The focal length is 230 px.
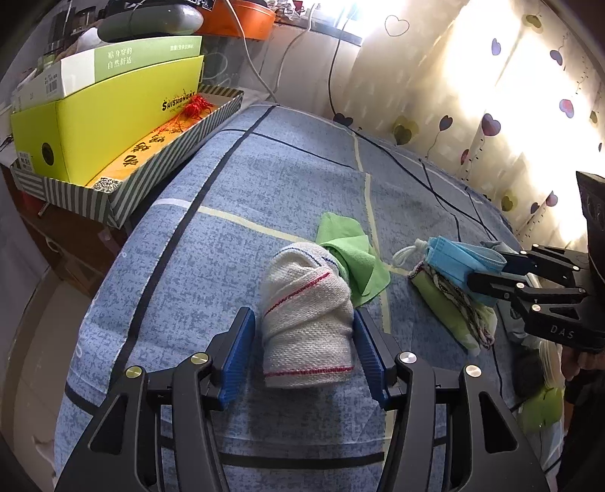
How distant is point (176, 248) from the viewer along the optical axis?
0.14 meters

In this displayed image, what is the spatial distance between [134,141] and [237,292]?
0.23 meters

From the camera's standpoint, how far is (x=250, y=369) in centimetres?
11.2

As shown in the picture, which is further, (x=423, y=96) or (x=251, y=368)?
(x=423, y=96)

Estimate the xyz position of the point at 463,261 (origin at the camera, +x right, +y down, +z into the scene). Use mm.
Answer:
(130, 6, 153)

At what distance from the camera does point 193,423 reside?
0.04 metres

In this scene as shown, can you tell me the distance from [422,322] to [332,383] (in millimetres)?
127

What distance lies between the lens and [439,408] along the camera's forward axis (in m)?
0.13

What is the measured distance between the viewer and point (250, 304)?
0.14 metres

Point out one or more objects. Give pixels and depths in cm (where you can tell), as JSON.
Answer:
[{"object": "striped tray", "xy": [125, 193], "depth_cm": 13.2}, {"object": "masks", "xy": [465, 261], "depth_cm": 15.3}, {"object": "yellow box", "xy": [110, 114]}, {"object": "rolled white towel", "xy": [307, 322], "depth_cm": 9.4}, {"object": "green cloth", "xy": [352, 257], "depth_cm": 14.4}]

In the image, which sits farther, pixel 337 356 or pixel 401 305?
pixel 401 305

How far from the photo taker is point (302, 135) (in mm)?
320

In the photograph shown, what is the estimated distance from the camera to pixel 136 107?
6.68 inches

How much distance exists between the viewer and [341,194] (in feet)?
0.81

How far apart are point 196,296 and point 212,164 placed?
13.7 centimetres

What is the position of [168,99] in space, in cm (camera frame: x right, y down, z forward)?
(-17.8, -20.9, 22.4)

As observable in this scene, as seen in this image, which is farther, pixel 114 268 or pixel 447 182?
pixel 447 182

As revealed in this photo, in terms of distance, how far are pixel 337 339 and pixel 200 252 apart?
0.10 metres
